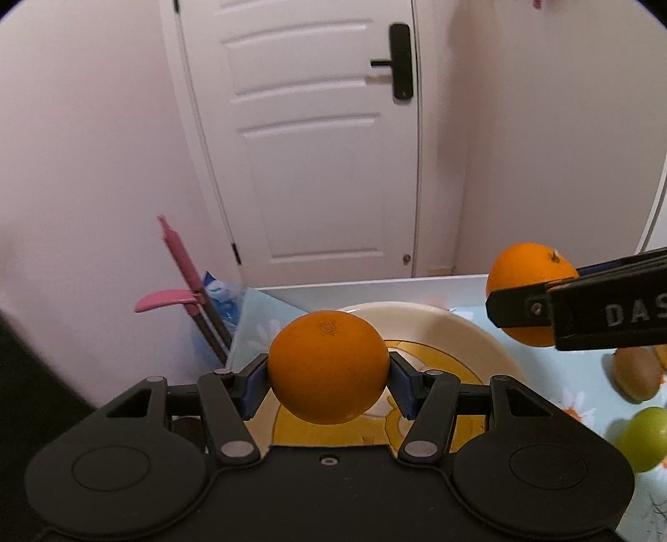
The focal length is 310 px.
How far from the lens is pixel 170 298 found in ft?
1.31

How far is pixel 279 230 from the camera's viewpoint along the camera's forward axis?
1.23m

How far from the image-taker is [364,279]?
54.87 inches

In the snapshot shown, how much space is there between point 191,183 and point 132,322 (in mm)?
569

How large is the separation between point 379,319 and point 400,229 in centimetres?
103.1

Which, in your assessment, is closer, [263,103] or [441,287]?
[441,287]

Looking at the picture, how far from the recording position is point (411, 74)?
79.5 centimetres

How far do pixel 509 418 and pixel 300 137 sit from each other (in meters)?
1.07

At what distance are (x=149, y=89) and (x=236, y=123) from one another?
0.34 meters

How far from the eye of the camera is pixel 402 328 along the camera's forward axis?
25.0 cm

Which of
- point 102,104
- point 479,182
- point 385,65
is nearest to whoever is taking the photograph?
point 102,104

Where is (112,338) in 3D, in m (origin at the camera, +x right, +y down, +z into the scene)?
(-0.516, 0.115, 0.603)

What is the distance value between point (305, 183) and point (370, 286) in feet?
3.02

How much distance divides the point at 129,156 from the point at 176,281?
43.2 cm

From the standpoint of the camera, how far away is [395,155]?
3.308 ft

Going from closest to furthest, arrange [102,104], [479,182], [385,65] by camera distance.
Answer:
[102,104] → [385,65] → [479,182]

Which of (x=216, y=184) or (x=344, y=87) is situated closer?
(x=344, y=87)

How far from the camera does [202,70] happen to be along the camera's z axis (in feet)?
2.59

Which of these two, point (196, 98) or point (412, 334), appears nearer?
point (412, 334)

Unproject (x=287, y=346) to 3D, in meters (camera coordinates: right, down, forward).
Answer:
(-0.019, 0.024, 0.133)

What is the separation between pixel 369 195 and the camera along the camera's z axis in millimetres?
1121

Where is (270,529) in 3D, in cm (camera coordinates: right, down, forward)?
(-1.0, 4.0, 4.0)

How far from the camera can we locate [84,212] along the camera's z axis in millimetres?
512
